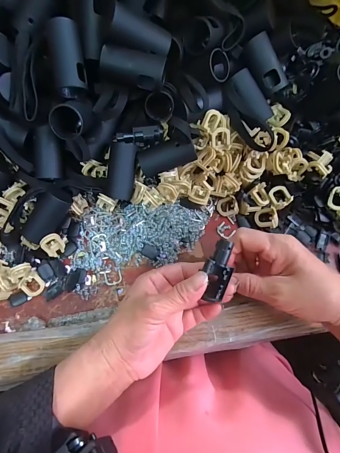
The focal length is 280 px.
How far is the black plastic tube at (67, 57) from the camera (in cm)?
26.4
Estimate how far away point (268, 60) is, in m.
0.289
